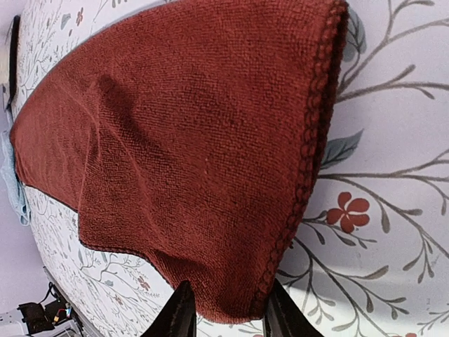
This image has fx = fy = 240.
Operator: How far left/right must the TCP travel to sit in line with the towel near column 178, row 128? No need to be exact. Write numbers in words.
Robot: left by twenty-two millimetres
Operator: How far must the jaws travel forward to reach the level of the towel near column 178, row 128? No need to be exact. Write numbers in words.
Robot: thirty-eight millimetres
